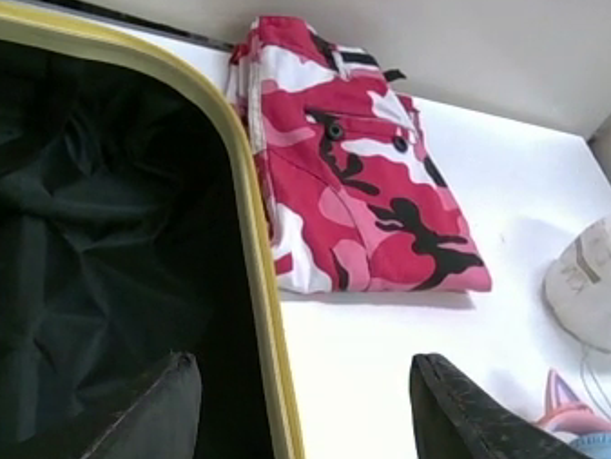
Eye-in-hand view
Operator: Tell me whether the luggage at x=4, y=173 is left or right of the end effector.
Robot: left
